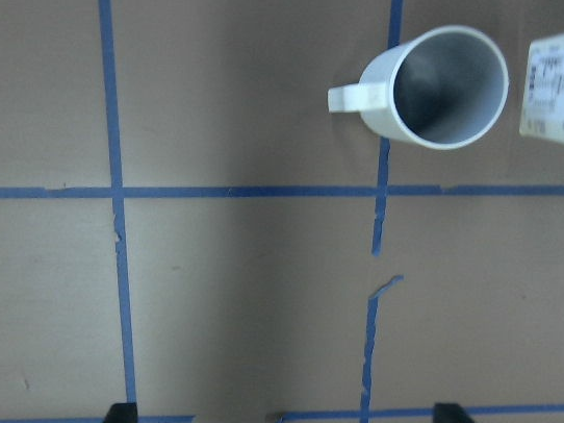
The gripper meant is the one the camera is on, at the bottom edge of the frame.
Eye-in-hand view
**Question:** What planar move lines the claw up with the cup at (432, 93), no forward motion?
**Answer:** 6.0 in to the right, then 6.2 in up

